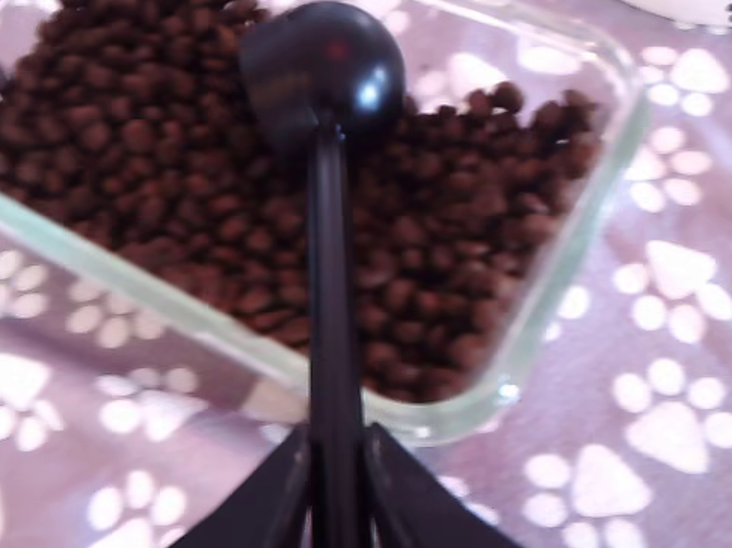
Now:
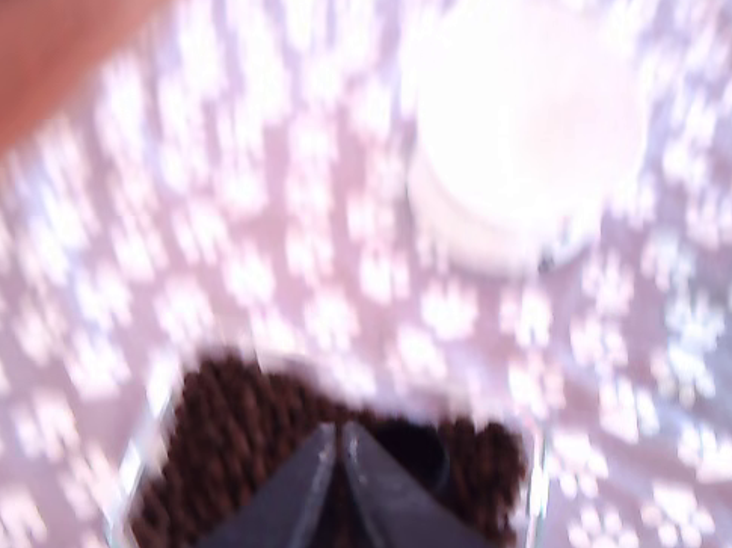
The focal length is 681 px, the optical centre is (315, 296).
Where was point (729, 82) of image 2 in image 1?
out of view
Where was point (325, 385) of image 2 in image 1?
hidden
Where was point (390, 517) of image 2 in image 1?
on the gripper
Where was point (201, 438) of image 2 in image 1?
[86, 33]
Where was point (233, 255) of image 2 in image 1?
out of view
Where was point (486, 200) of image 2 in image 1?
out of view
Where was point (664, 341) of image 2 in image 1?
out of view
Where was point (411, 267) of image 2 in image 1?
out of view
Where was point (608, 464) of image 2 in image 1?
out of view
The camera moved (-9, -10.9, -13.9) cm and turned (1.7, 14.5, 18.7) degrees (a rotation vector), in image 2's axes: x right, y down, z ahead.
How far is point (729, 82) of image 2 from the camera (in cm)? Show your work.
Same point in image 1: out of view, so can't triangulate
Estimated depth ≈ 47.9 cm
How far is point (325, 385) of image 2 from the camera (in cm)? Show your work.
Same point in image 1: hidden, so can't triangulate
Estimated depth ≈ 35.6 cm
